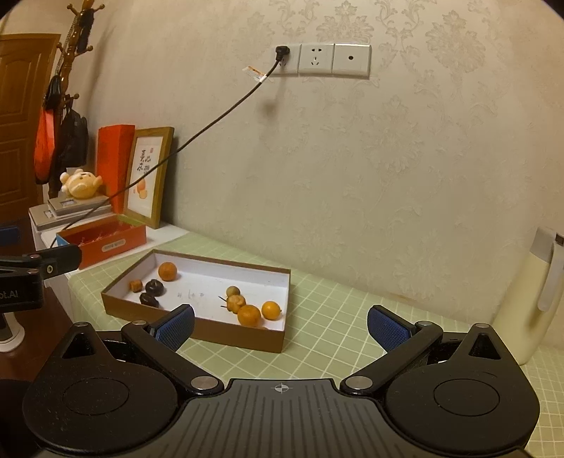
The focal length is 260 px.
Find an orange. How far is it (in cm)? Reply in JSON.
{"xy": [247, 315], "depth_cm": 42.4}
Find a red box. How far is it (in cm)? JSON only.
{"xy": [112, 237], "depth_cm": 58.9}
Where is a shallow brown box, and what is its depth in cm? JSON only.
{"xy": [204, 279], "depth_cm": 57.0}
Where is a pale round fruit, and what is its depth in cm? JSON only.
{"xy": [235, 301], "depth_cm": 46.6}
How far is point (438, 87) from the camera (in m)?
0.41
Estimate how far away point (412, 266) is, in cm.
55.0
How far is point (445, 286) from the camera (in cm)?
51.8
